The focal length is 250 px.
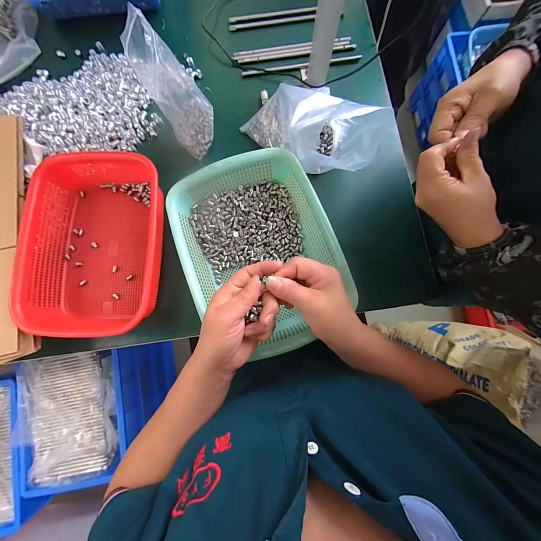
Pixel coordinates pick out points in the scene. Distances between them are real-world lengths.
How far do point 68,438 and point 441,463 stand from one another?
36.68 inches

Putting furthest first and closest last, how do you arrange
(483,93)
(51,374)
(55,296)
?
(51,374)
(55,296)
(483,93)

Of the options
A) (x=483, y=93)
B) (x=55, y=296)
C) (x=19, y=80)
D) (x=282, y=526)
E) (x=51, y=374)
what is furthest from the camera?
(x=51, y=374)

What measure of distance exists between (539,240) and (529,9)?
0.28 m

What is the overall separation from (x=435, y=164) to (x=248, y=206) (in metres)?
0.27

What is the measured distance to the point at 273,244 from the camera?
42.6 cm

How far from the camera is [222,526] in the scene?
0.17 metres

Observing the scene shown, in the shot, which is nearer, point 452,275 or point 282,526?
point 282,526

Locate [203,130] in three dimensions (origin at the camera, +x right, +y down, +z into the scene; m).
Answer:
(-0.127, -0.265, 0.464)

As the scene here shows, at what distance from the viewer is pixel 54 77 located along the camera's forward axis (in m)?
0.51

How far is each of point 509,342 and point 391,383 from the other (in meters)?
0.75

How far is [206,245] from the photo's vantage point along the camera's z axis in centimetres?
42.6

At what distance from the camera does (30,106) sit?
47.8 centimetres

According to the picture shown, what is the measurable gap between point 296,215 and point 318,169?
97 mm

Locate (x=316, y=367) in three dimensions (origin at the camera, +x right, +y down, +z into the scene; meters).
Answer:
(0.061, 0.131, 0.329)

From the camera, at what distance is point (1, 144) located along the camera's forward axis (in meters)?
0.42

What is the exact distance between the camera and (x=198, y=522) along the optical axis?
180 mm

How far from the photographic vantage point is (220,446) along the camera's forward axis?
233 mm

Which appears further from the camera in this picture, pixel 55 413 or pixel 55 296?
pixel 55 413

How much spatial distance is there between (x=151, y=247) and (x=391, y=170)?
0.45 meters

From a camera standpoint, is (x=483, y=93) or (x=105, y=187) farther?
(x=105, y=187)

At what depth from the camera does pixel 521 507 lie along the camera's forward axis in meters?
0.16

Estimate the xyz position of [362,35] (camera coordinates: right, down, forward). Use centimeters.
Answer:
(19.7, -50.5, 52.6)
